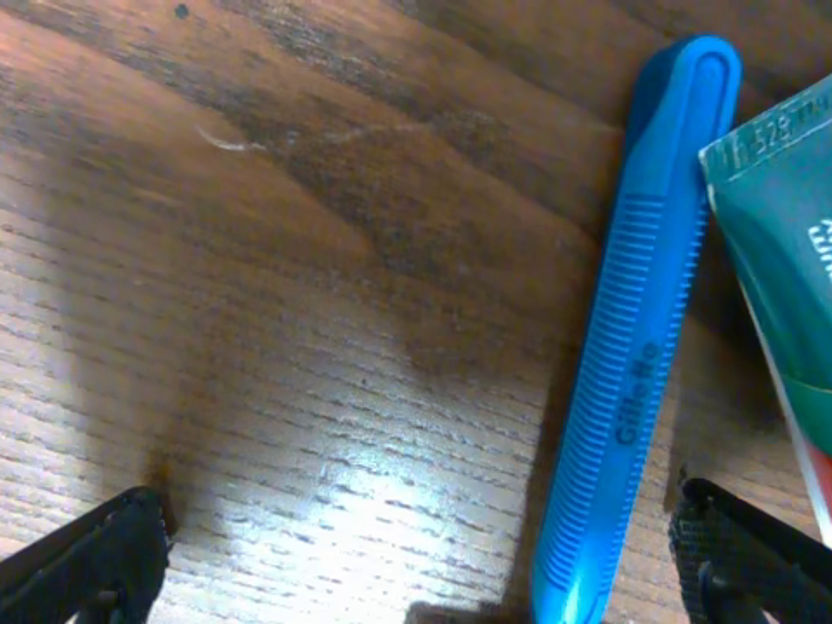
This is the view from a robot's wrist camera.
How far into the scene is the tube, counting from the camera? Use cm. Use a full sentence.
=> The estimated depth of the tube from the camera is 7.2 cm.
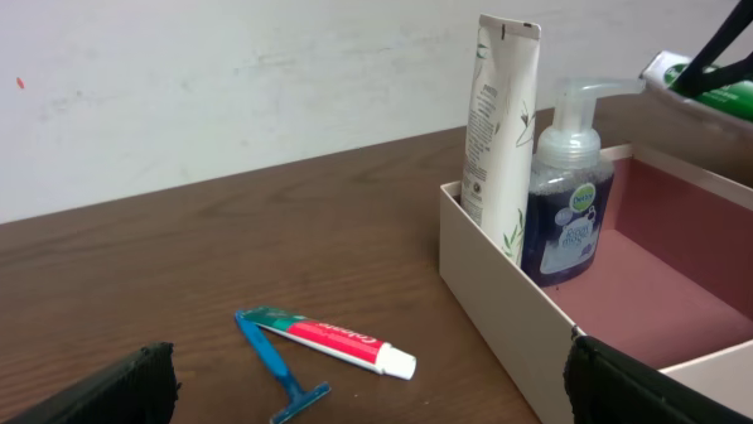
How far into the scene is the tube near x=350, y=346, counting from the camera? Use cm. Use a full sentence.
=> The estimated depth of the tube near x=350, y=346 from the camera is 29.1 cm.
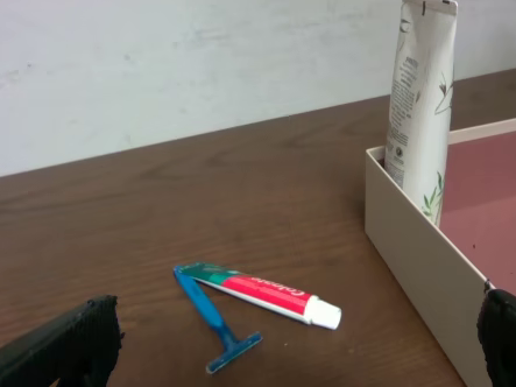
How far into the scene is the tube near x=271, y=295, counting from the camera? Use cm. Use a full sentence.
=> The estimated depth of the tube near x=271, y=295 from the camera is 29.5 cm.
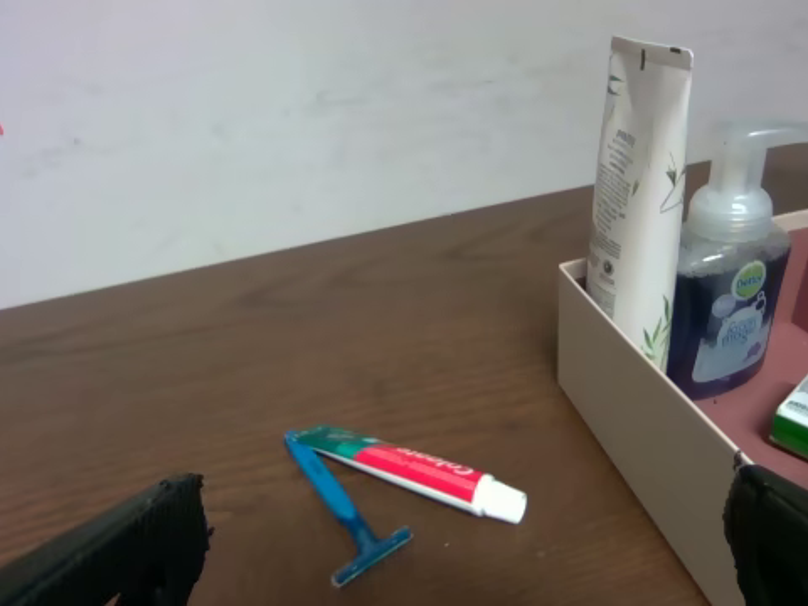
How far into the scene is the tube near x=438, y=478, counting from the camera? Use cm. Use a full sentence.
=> The estimated depth of the tube near x=438, y=478 from the camera is 29.1 cm.
